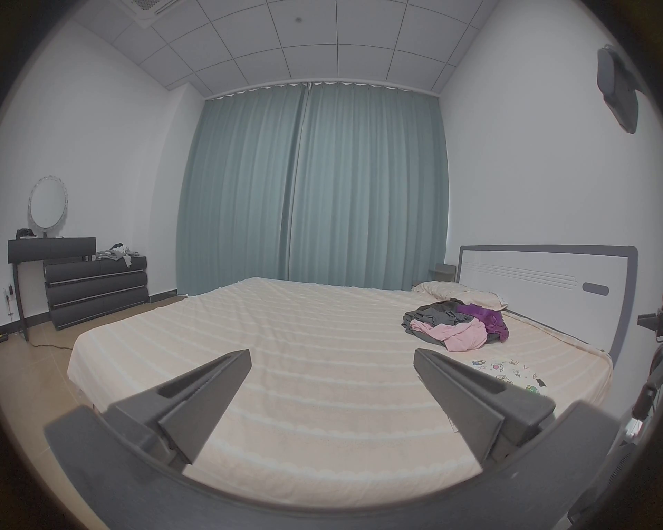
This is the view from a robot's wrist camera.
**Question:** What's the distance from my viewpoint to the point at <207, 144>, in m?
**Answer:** About 1.79m.

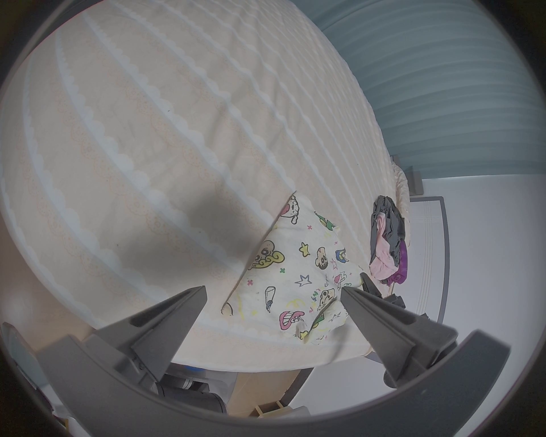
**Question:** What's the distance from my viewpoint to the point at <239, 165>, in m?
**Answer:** About 0.18m.

